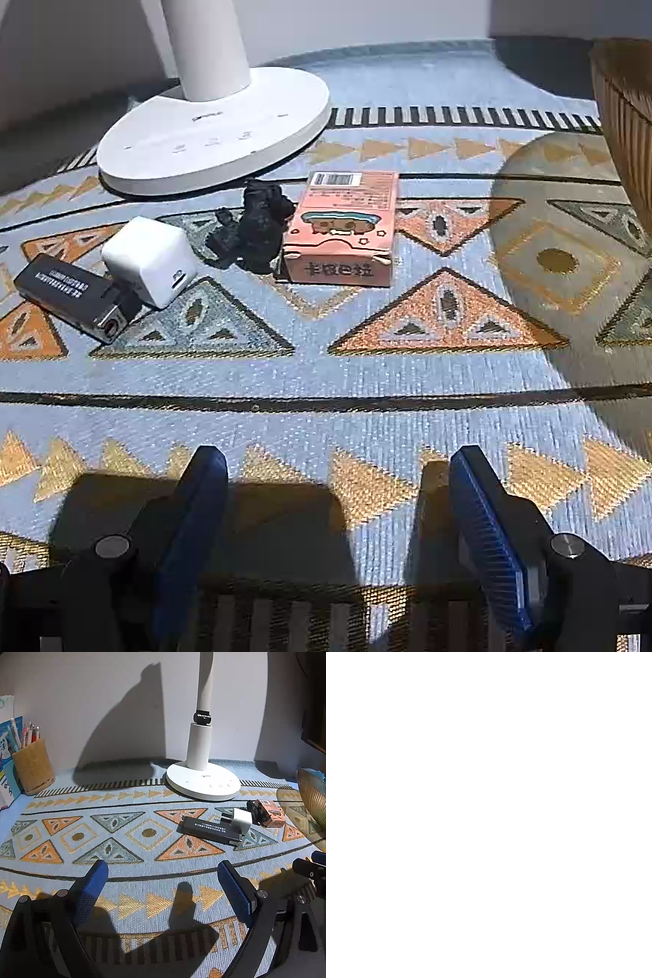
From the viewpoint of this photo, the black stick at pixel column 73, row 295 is 7.0 inches away.
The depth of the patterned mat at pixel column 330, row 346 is 6.4 inches.
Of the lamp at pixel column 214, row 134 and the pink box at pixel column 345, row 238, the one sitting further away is the lamp.
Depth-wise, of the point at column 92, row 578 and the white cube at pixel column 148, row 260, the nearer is the point at column 92, row 578.
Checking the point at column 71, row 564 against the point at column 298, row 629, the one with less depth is the point at column 71, row 564.
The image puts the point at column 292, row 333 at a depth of 6.6 inches.
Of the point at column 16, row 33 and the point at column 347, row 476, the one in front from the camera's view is the point at column 347, row 476.
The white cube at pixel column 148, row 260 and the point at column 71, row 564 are 4.8 inches apart.
